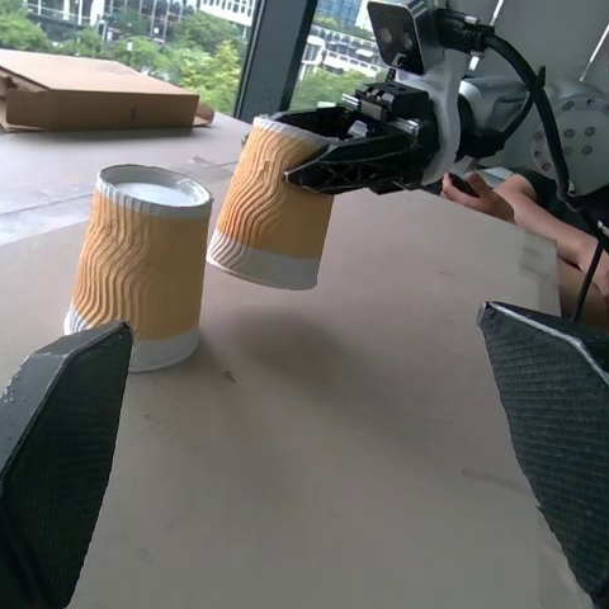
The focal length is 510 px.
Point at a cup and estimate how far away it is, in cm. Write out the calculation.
Position in the image: (141, 267)
Edge pixels: (81, 254), (202, 282)
Size in the image = √((202 − 81)² + (282 − 254)²) = 124 px
Physical size ≈ 5.9 cm
Depth = focal length × physical size ÷ size in the image = 510 × 5.9 ÷ 124 = 24.3 cm
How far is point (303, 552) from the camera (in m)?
0.180
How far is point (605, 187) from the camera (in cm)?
33.5
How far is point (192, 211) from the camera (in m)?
0.224
